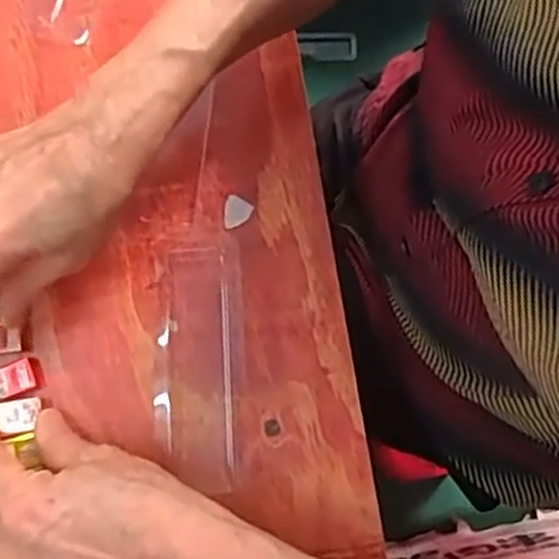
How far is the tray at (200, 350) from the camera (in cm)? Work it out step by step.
Edge pixels: (209, 236), (204, 492)
Real size ≈ 13.1 cm
Size in the image = sqrt((209 - 204)^2 + (492 - 236)^2) = 256 px
Focal length ≈ 740 px
Distance from the camera = focal length * real size / size in the image = 740 * 13.1 / 256 = 37.9 cm
